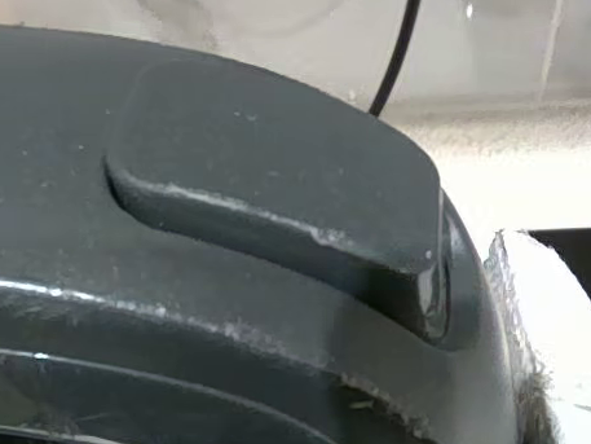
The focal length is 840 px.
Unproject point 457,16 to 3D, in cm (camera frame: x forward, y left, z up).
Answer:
(49.0, -9.3, 11.5)

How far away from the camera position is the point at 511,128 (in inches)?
21.52

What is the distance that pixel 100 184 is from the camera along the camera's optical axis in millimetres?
73

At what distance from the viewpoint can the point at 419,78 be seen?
0.520 metres

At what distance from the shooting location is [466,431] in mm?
80

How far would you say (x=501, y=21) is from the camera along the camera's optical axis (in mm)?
493

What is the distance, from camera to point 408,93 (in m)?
0.528

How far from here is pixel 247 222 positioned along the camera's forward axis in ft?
0.230

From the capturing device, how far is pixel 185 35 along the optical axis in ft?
1.616

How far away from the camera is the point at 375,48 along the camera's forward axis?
50.3 centimetres
